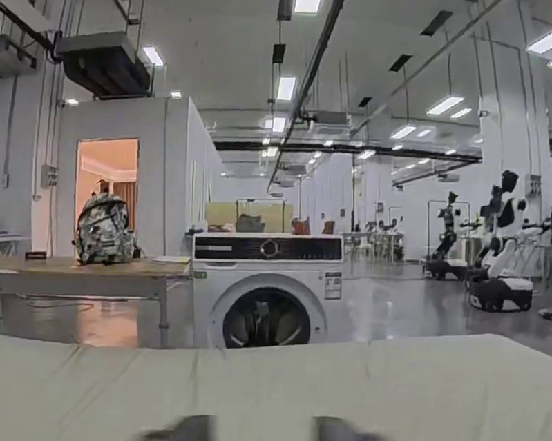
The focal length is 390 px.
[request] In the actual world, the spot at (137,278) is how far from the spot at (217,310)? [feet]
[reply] 1.1 ft.
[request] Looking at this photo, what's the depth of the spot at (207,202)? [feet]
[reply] 26.9 ft.
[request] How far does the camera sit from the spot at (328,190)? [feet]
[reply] 25.7 ft.
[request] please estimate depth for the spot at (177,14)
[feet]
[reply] 22.9 ft.
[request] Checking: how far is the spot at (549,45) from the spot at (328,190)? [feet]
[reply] 16.0 ft.
